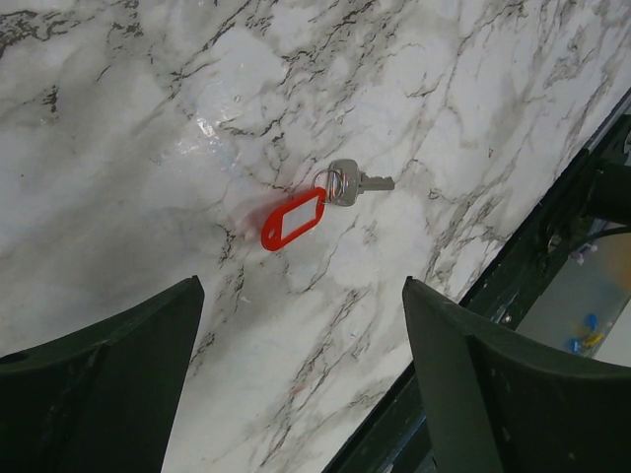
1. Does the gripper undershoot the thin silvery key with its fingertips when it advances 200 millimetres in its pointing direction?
no
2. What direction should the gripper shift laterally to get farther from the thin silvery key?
left
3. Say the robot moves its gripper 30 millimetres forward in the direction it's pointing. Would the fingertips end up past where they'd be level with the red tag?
no
